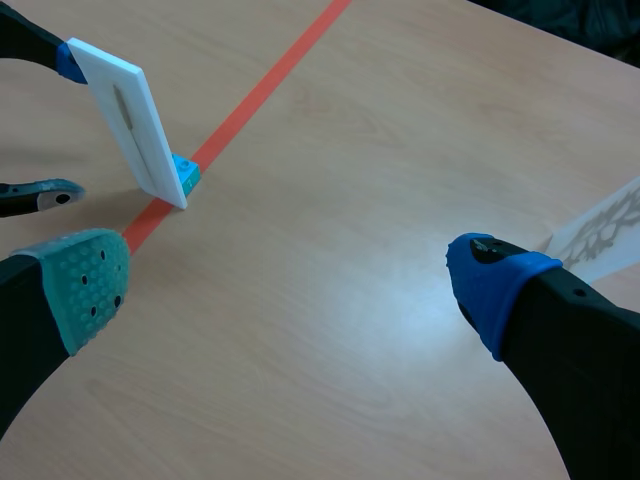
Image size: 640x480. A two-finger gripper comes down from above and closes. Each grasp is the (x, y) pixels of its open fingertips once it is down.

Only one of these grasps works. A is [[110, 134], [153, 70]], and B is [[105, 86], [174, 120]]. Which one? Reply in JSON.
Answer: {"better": "A", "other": "finger_hits_object"}

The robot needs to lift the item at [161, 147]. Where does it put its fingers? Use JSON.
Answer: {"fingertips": [[69, 74], [171, 119]]}

